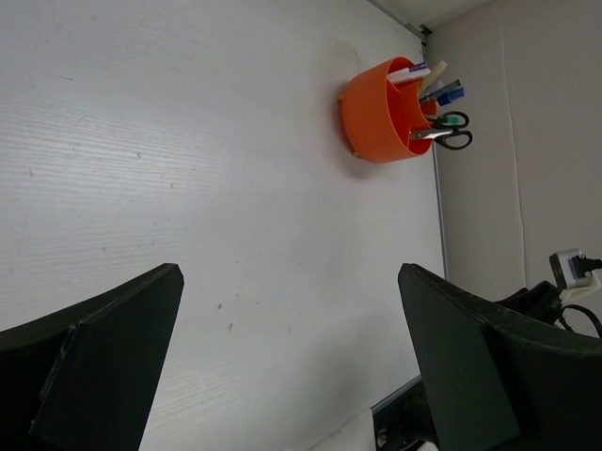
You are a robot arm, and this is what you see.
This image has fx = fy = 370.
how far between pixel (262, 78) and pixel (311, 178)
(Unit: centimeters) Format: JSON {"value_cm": 14.6}
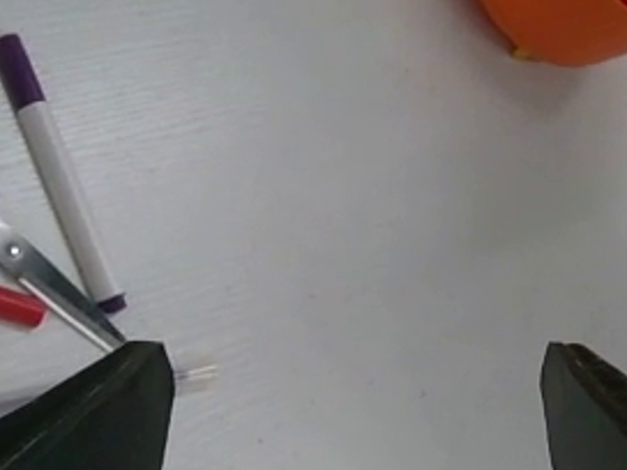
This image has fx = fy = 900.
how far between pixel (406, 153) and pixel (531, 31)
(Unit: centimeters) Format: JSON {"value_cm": 10.7}
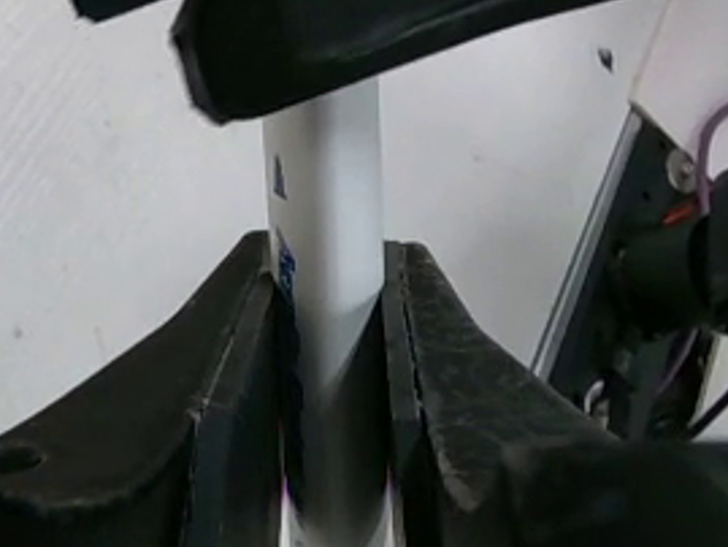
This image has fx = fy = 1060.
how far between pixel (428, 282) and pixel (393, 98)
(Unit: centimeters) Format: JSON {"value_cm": 43.7}
